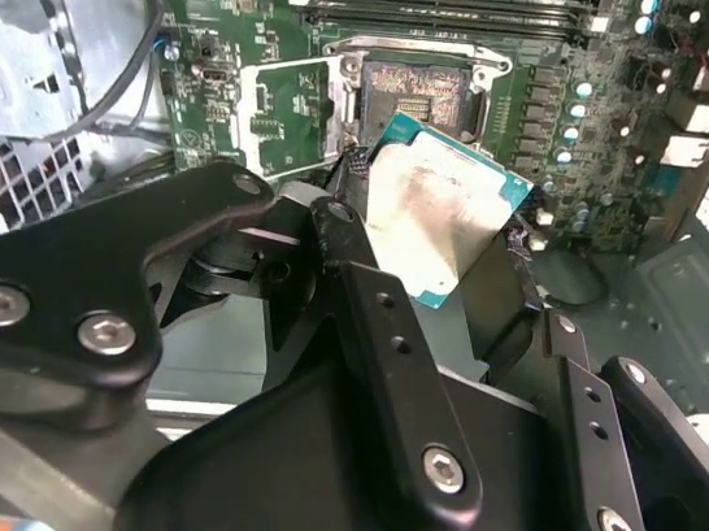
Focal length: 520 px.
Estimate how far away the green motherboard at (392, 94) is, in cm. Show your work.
Physical span: about 28.5 cm
Opposite edges: (165, 94), (671, 94)
Apparent span = 671 - 165 = 506 px
Distance from the camera = focal length * physical span / apparent span = 520 * 28.5 / 506 = 29.3 cm
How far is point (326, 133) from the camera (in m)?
0.303
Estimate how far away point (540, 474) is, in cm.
7.8
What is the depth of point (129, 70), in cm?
24.4
